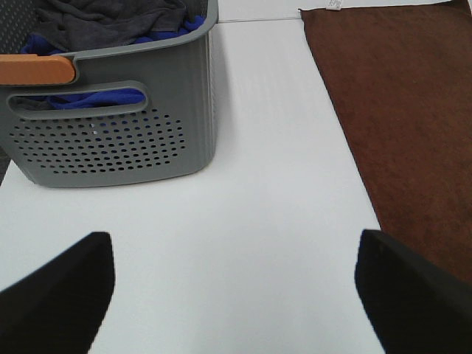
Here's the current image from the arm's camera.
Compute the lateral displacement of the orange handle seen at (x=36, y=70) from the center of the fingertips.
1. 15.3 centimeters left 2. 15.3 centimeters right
1.
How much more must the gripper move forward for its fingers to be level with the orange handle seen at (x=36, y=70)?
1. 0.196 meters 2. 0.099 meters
1.
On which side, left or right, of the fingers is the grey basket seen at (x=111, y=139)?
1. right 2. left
2.
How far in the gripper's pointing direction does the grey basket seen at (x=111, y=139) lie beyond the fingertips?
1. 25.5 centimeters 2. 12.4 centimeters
1.
